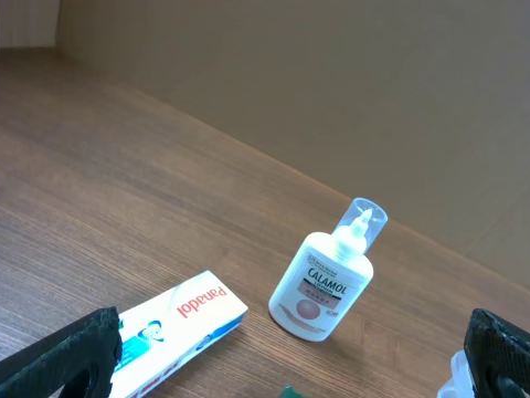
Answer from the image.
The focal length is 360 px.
How far do I shift left or right to line up with the small calamol bottle (centimetres)? Positive means left.
-2.7
Is the Panadol box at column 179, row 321 on the left or right of the gripper as seen in the photo?
left
would 20 centimeters of forward travel leave the gripper short of the Panadol box
no
